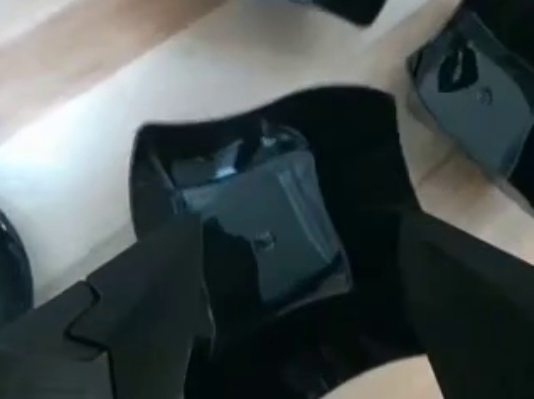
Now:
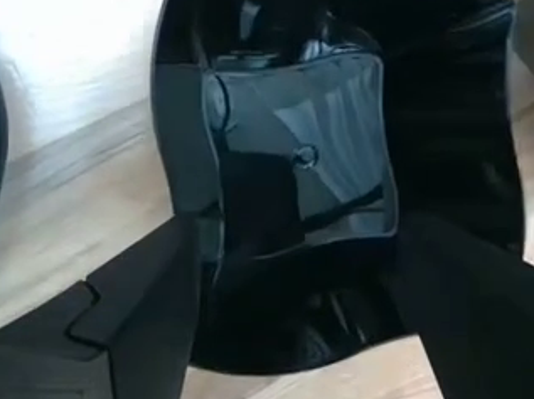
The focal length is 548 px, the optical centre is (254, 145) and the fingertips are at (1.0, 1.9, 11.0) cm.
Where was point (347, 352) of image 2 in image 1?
[325, 393]
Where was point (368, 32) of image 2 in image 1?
[297, 133]
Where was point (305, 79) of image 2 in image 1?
[254, 181]
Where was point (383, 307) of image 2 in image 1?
[351, 349]
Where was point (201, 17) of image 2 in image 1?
[161, 156]
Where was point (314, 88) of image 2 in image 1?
[261, 186]
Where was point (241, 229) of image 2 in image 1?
[223, 311]
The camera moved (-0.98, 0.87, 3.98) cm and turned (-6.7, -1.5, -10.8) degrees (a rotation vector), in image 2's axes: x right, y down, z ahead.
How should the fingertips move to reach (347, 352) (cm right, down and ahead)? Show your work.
Match in image 1: (325, 393)
Lens distortion: small
Corrected for the turn = (325, 393) rotated by (6.7, 1.5, 10.8) degrees = (296, 330)
Shift in x = 296 - 347 = -51 px
Pixels from centre = 296 - 254 = 42 px
Depth = (focal length * move right - pixels from centre * move ahead) / shift = (548 * (-0.98) - 42 * 3.98) / (-51) = (-537.04 - 167.16) / (-51) = -704.2 / (-51) = 13.8 cm
Right of the camera = (x - centre x) * depth / focal length = (347 - 254) * 13.8 / 548 = 2.3 cm
Down from the camera = (y - centre y) * depth / focal length = (352 - 145) * 13.8 / 548 = 5.2 cm
From the fingertips = (right, down, depth) - fingertips = (2.3, 5.2, 13.8) - (1.0, 1.9, 11.0) = (1.3, 3.3, 2.8) cm
Between the fingers? no
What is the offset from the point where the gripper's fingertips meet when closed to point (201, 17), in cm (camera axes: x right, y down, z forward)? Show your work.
Match in image 1: (161, 156)
Lens distortion: small
Corrected for the turn = (161, 156) rotated by (6.7, 1.5, 10.8) degrees = (181, 76)
Shift in y = 76 - 17 = 59 px
Pixels from centre = 76 - 145 = -69 px
Depth = (focal length * move down - pixels from centre * move ahead) / shift = (548 * 0.87 - (-69) * 3.98) / 59 = (476.76 - (-274.62)) / 59 = 751.38 / 59 = 12.7 cm
Right of the camera = (x - centre x) * depth / focal length = (201 - 254) * 12.7 / 548 = -1.2 cm
Down from the camera = (y - centre y) * depth / focal length = (17 - 145) * 12.7 / 548 = -3.0 cm
From the fingertips = (right, down, depth) - fingertips = (-1.2, -3.0, 12.7) - (1.0, 1.9, 11.0) = (-2.2, -4.9, 1.7) cm
Between the fingers? no
